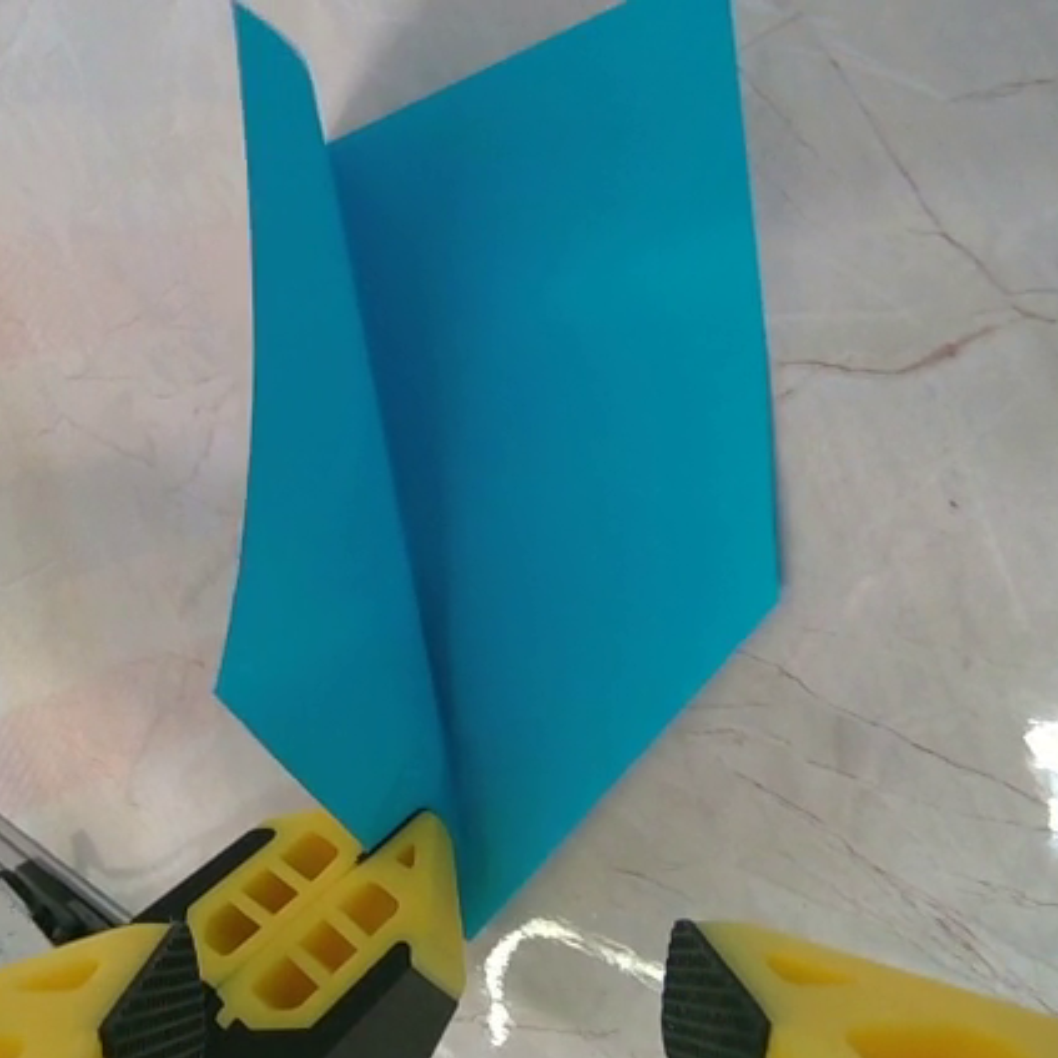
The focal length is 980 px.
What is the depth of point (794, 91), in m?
0.134
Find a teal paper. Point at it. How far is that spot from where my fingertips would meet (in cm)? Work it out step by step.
Where the fingertips would meet: at (430, 972), depth ≈ 9.3 cm
Teal paper: at (522, 310), depth ≈ 18.0 cm
Forward = object depth − fingertip depth = 18.0 − 9.3 = 8.7 cm
Right of the fingertips ≈ 1.8 cm
Down from the fingertips ≈ -8.9 cm
Distance = √(forward² + right² + down²) = √(8.7² + 1.8² + (-8.9)²) = 12.6 cm
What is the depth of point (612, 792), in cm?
20.4
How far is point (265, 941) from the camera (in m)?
0.200
